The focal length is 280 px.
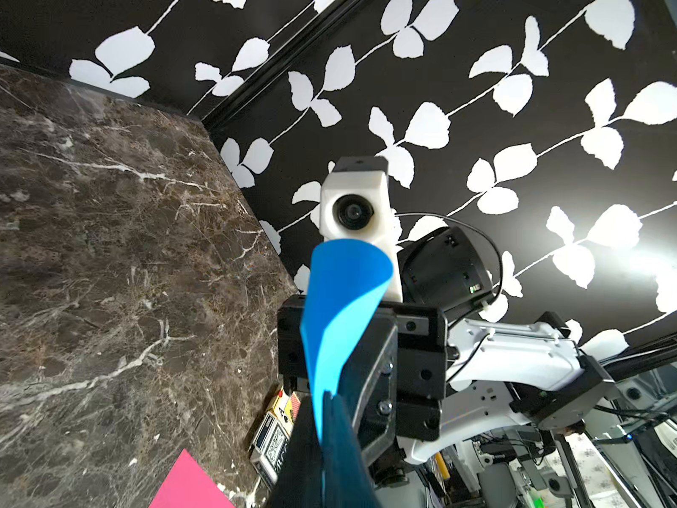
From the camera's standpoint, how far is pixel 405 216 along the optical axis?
0.742 meters

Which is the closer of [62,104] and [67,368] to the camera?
[67,368]

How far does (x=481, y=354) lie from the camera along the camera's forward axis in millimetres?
294

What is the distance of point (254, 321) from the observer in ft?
1.724

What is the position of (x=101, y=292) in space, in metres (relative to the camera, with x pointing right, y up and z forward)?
(-0.266, -0.041, 0.309)

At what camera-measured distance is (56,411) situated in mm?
235

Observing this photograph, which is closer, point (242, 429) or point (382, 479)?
point (242, 429)

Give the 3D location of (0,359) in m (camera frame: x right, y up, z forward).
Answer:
(-0.273, -0.080, 0.218)

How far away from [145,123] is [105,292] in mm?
340

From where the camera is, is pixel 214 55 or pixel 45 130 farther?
pixel 214 55

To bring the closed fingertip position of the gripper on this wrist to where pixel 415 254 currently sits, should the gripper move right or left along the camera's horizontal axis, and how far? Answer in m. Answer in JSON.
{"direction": "right", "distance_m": 0.064}

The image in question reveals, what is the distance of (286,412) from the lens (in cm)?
46.3

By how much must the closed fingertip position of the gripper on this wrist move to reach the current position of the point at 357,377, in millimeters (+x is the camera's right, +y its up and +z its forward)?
(11, 6, 9)

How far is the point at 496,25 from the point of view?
2.030 ft

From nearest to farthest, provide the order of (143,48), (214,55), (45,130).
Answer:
(45,130)
(143,48)
(214,55)

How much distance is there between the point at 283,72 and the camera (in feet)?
2.340

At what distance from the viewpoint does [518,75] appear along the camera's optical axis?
24.91 inches

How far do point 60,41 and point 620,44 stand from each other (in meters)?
0.994

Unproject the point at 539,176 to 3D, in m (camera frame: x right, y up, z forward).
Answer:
(0.460, 0.168, 0.670)

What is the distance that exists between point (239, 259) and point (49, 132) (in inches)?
12.72

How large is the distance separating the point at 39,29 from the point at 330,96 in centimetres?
52.5

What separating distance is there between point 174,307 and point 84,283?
0.357 ft

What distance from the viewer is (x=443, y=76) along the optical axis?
0.657 m

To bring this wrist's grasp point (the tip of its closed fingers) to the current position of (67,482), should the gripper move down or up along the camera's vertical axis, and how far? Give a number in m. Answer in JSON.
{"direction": "down", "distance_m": 0.124}

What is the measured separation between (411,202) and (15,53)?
0.733m

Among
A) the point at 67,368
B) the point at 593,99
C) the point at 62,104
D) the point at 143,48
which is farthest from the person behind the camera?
the point at 593,99

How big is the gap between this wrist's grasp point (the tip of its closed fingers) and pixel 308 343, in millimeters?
35
